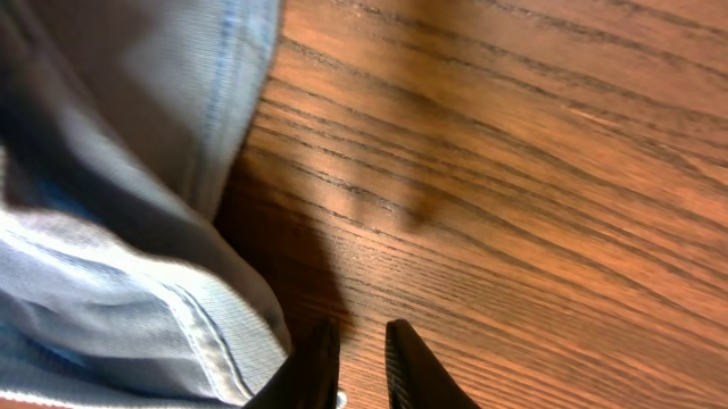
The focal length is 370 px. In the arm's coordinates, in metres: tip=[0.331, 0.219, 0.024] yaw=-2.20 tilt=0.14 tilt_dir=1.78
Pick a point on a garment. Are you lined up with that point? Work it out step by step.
Garment: pixel (142, 325)
Spot straight below the gripper: (369, 265)
Offset right in the picture ~ -0.074 m
Offset up in the picture ~ -0.019 m
Picture right, in the arm's axes = (cos(yaw), sin(yaw)) = (cos(-2.20), sin(-2.20)) = (-0.589, -0.808)
Picture up, in the arm's axes = (-sin(yaw), cos(yaw)) = (0.808, -0.589)
Move = offset right * picture right + offset up * picture up = -0.074 * (-0.589, -0.808) + (-0.019) * (0.808, -0.589) = (0.028, 0.071) m
New position = tip + move = (0.331, 0.219) + (0.028, 0.071) = (0.359, 0.290) m
Distance to move = sqrt(0.028**2 + 0.071**2) = 0.076 m
Lined up (within 0.02 m)? 0.076 >= 0.02, so no
